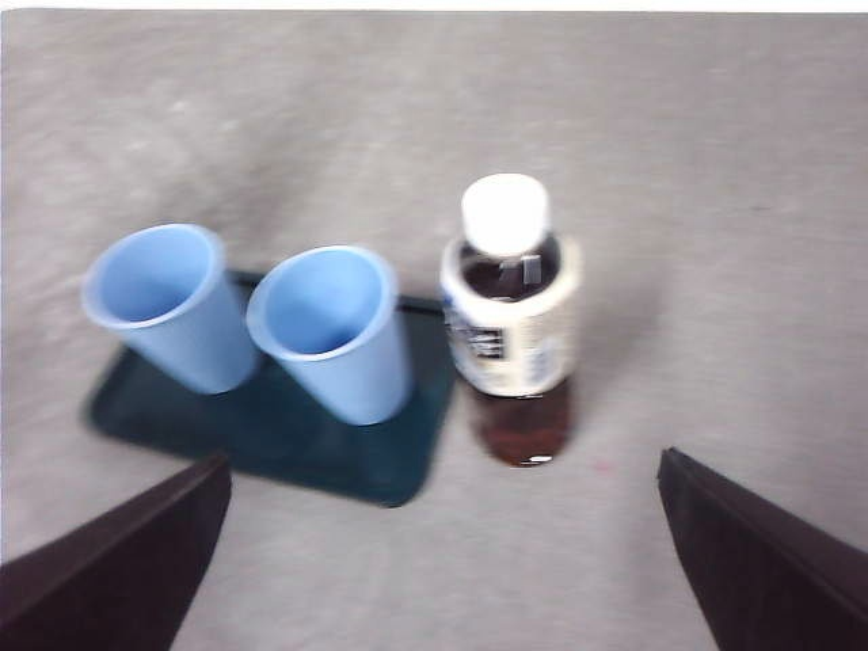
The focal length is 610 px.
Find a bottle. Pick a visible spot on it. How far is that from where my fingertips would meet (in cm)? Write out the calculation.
Where the fingertips would meet: pixel (449, 470), depth ≈ 12.3 cm
Bottle: pixel (510, 274), depth ≈ 25.7 cm
Ahead = object depth - fingertip depth = 25.7 - 12.3 = 13.4 cm
Right of the fingertips ≈ 2.7 cm
Down from the fingertips ≈ -5.0 cm
Straight-line distance = √(ahead² + right² + down²) = √(13.4² + 2.7² + (-5.0)²) = 14.6 cm
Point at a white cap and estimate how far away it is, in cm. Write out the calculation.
Pixel: (505, 206)
Edge pixels: (505, 174), (505, 257)
Size in the image = 257 - 174 = 83 px
True size ≈ 3.4 cm
Depth = focal length × true size / size in the image = 610 × 3.4 / 83 = 25.0 cm
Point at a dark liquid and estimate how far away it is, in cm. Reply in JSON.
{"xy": [522, 430], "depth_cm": 35.2}
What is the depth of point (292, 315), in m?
0.39
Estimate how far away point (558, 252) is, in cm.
26.5
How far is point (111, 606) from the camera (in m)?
0.09
